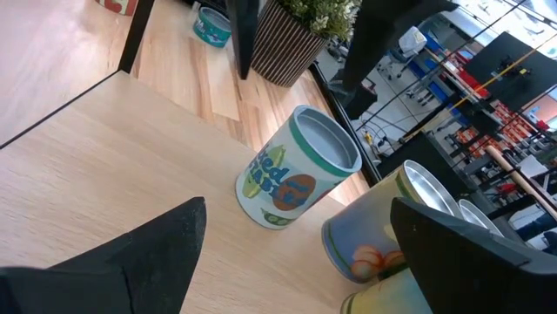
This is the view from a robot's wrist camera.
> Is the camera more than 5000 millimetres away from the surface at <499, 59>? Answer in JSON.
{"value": false}
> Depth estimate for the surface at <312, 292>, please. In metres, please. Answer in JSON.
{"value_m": 0.220}
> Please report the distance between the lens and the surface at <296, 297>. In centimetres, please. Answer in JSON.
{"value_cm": 20.8}
